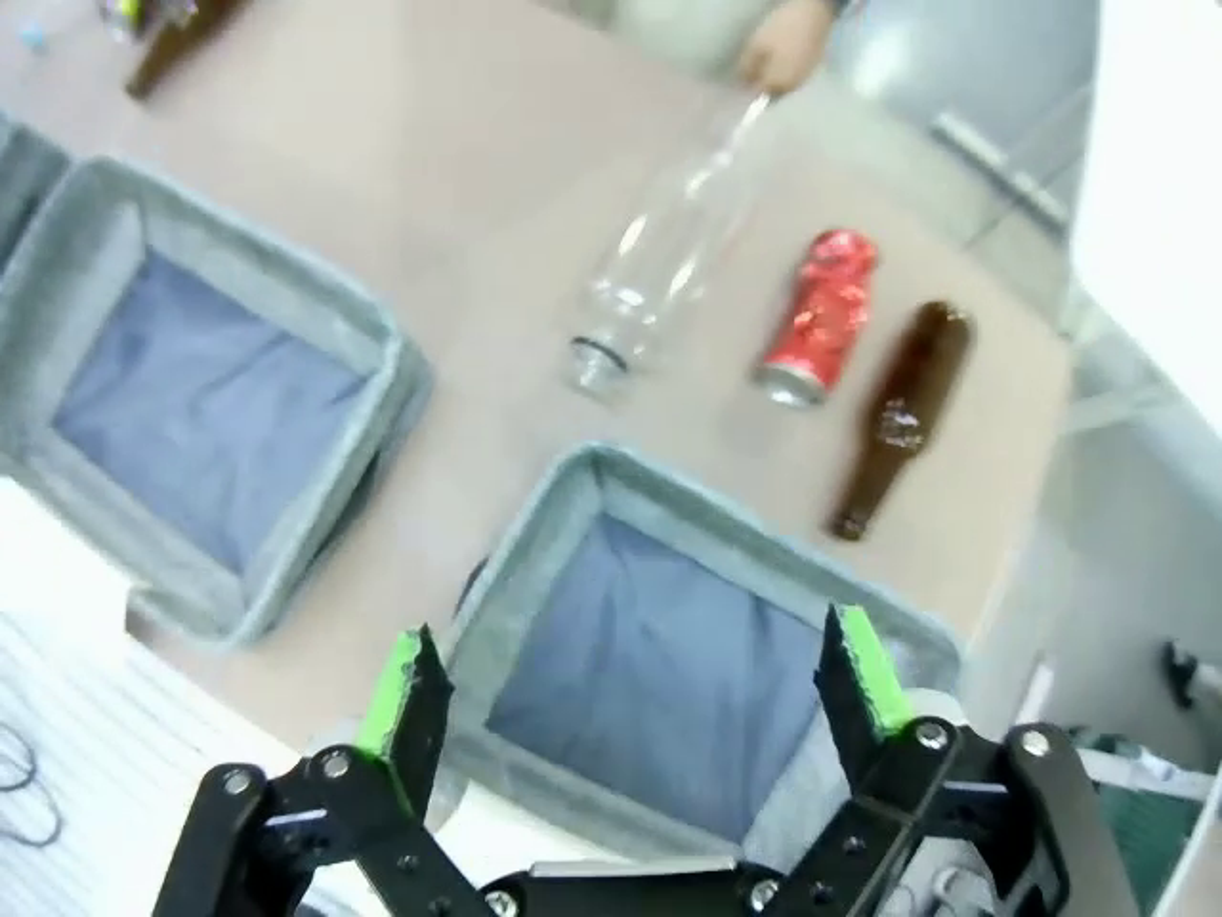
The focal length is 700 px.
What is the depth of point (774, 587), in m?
0.45
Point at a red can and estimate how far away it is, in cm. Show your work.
Pixel: (821, 316)
Opposite edges: (788, 305), (859, 334)
Size in pixels = sqrt((859 - 788)^2 + (334 - 305)^2) = 77 px
Actual size ≈ 5.4 cm
Depth = focal length * actual size / size in pixels = 700 * 5.4 / 77 = 49.1 cm
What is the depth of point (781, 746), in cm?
44.9
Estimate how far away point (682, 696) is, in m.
0.44
